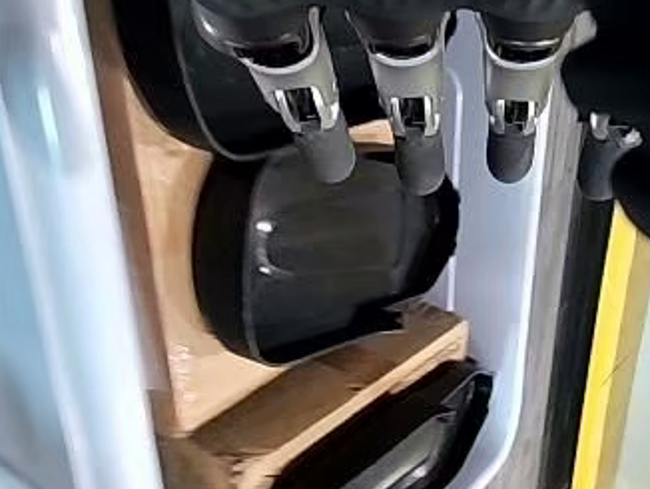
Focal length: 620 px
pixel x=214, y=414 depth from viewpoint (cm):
47.6
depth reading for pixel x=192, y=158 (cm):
40.7
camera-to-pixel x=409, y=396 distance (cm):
57.0
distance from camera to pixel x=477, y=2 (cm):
9.4
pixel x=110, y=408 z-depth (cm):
28.5
